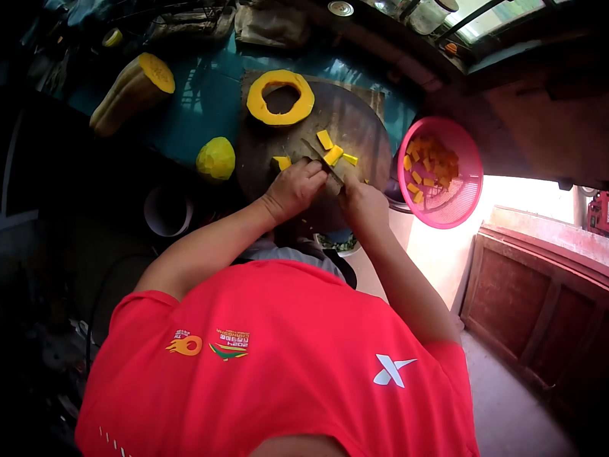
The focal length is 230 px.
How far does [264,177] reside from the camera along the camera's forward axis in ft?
1.572

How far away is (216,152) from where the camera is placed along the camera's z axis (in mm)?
435

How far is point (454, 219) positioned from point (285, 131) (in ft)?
1.782

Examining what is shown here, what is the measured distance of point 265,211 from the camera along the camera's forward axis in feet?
1.295

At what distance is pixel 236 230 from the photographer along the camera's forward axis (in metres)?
0.354

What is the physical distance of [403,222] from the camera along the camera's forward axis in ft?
4.133

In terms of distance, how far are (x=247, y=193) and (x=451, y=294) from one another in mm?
1663

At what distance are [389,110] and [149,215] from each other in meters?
1.052

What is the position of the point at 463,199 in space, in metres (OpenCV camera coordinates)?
(0.503, -0.096, 0.612)

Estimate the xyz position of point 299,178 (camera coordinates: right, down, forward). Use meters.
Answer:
(-0.008, -0.084, 0.388)

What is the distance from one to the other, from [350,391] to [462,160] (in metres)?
0.770

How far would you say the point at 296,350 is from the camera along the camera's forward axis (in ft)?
0.596

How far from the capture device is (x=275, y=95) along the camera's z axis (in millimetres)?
446

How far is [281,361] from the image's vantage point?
0.171 meters

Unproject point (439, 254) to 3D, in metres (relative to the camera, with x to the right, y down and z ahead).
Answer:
(1.033, 0.196, 1.564)

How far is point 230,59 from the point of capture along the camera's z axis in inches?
17.31

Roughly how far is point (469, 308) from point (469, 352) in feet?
1.160
